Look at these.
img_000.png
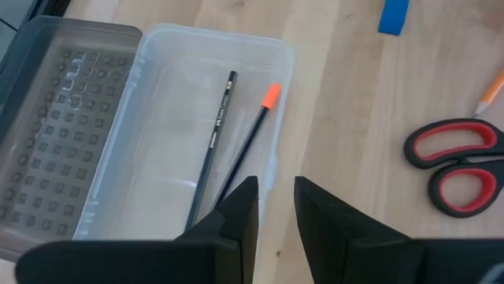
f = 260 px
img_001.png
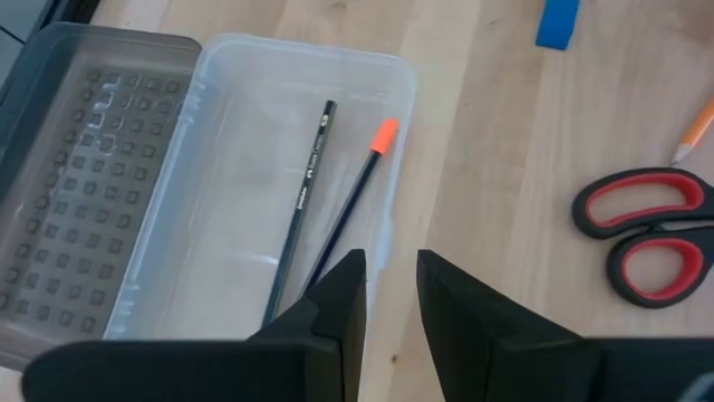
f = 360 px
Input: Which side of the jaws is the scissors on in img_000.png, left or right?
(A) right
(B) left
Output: A
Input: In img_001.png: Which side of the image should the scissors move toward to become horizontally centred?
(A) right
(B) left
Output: B
